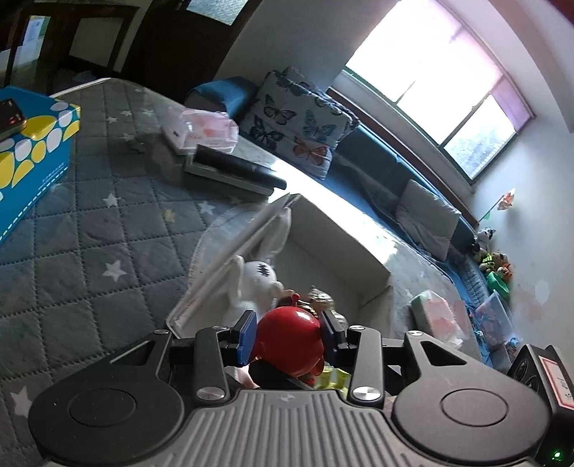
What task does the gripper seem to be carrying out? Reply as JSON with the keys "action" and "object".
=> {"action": "holding over or in an open bin", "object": "round red item"}
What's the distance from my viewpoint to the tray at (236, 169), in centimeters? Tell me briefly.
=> Depth: 39.6cm.
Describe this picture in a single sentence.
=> A black two-sided gripper holds a shiny round red object at an open white bin of assorted items on a grey star-patterned quilted cover, with cushions and a bright window behind.
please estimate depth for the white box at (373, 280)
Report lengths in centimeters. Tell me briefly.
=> It's about 39.1cm away.
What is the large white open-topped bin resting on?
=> A grey quilted cover
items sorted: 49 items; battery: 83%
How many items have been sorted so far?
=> 49 items have been sorted so far.
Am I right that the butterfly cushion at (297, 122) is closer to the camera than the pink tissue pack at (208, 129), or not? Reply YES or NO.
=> NO
